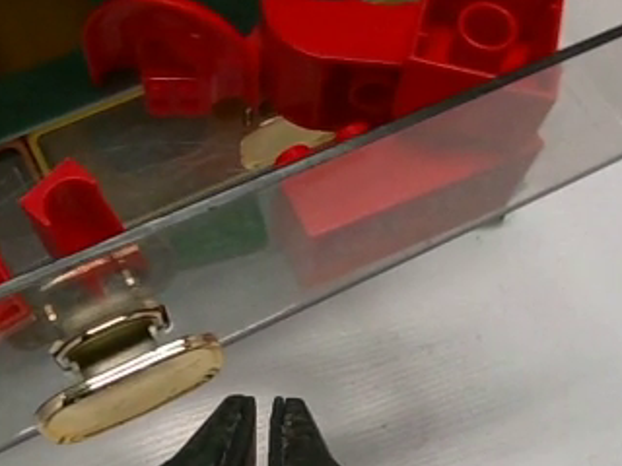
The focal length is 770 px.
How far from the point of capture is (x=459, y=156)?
167mm

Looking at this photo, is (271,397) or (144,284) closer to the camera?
(144,284)

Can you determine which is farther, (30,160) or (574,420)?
(574,420)

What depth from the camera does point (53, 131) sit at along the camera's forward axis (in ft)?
0.73

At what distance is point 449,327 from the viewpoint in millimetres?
372

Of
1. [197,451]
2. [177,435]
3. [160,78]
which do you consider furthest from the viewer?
[177,435]

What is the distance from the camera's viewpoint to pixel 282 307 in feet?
0.64

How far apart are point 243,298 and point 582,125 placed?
9.0 centimetres

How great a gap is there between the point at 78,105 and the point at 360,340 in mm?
189

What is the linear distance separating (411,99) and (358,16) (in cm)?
3.3

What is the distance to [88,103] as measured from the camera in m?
0.23

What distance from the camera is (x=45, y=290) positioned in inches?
5.03

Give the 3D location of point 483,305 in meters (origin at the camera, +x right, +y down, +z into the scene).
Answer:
(0.085, 0.036, 0.378)

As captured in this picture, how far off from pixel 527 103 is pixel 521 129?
1.1 cm

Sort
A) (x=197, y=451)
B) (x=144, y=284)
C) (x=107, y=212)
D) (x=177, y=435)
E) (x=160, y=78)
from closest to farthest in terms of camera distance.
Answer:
1. (x=197, y=451)
2. (x=144, y=284)
3. (x=107, y=212)
4. (x=160, y=78)
5. (x=177, y=435)

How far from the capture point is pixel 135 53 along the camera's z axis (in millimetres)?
215

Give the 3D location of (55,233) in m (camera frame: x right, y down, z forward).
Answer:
(-0.060, 0.000, 0.178)

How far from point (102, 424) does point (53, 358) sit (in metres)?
0.02

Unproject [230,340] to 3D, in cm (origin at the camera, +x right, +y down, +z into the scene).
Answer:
(-2.1, 2.9, 20.0)

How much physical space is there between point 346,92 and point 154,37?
0.05 meters

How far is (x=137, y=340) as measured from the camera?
0.15m

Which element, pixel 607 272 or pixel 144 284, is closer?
pixel 144 284

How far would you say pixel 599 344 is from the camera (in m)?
0.37
